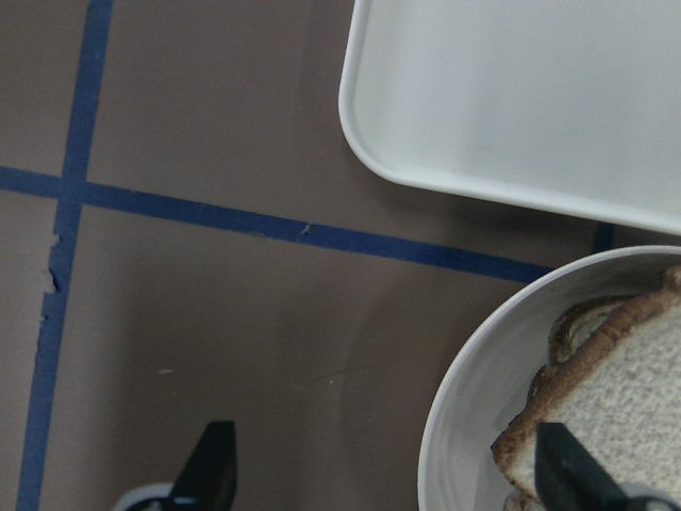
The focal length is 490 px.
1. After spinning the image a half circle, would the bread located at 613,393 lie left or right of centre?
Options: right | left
left
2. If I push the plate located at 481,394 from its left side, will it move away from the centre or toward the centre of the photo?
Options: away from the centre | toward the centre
away from the centre
